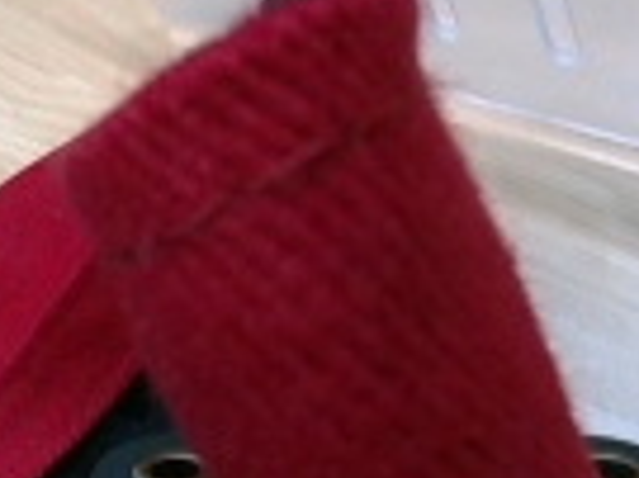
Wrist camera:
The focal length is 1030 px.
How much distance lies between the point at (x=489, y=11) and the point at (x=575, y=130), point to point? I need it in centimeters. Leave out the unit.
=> 4.1
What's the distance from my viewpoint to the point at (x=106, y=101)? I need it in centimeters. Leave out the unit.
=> 38.9
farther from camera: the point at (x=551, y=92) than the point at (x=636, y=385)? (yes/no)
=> Yes.
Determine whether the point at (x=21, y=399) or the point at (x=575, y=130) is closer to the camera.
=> point at (x=21, y=399)
